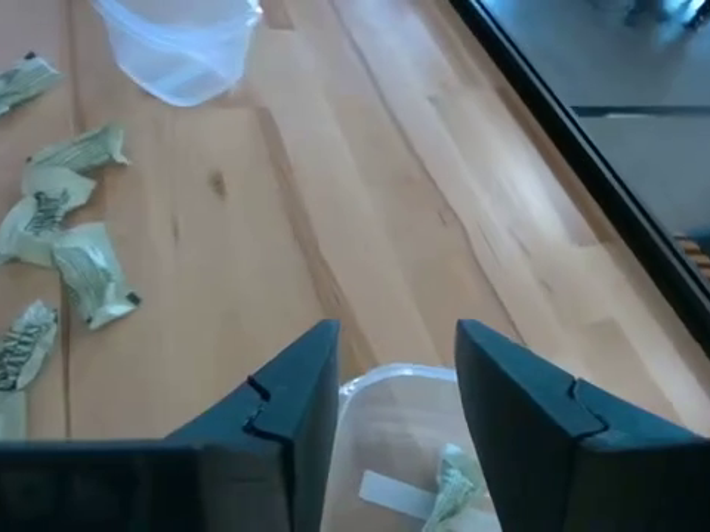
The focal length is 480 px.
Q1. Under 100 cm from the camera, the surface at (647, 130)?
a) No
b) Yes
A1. a)

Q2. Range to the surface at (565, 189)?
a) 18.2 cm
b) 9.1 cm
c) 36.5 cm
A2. c)

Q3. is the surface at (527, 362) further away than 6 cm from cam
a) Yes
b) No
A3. a)

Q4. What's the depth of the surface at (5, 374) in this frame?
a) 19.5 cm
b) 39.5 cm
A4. a)

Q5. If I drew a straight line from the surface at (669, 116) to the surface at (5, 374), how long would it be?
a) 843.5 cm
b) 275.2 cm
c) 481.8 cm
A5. b)

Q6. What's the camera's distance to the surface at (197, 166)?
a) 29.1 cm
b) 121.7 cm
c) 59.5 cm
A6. a)

